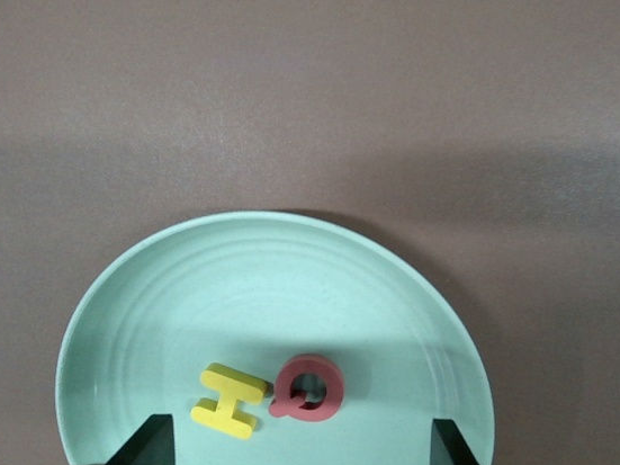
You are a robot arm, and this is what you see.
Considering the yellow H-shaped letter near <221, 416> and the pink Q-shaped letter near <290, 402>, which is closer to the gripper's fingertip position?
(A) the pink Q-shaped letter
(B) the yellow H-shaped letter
A
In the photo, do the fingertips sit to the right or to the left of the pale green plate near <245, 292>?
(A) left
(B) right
B
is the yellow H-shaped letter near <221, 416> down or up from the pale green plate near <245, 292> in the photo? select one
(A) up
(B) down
B
